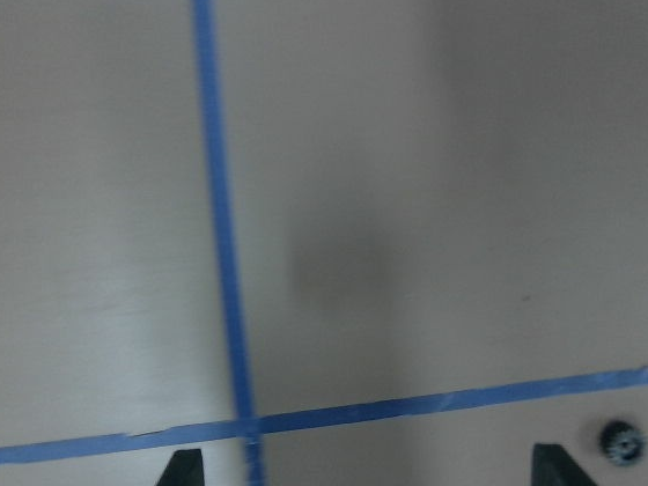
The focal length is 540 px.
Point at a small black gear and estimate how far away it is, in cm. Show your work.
Position in the image: (624, 442)
Edge pixels: (613, 463), (632, 426)
Size in the image = √((632 - 613)² + (463 - 426)²) = 42 px
True size ≈ 2.3 cm
Depth = focal length · true size / size in the image = 540 · 2.3 / 42 = 29.6 cm
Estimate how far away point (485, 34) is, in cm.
26.2
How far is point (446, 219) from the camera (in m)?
0.274
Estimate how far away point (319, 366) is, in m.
0.282
